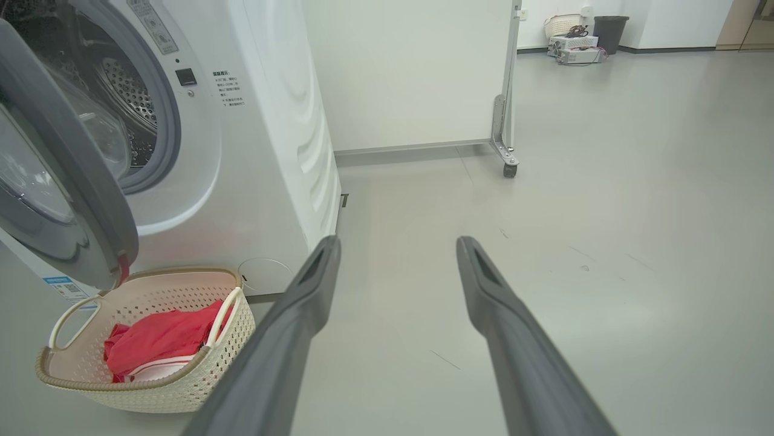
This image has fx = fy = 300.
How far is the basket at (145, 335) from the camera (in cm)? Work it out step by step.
Physical span ≈ 25.5 cm
Edge pixels: (145, 273), (145, 412)
Span in the image = 412 - 273 = 139 px
Distance from the camera = focal length × physical span / span in the image = 300 × 25.5 / 139 = 55.0 cm
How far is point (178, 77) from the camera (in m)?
0.41
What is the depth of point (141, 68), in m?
0.39
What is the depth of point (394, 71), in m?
0.95
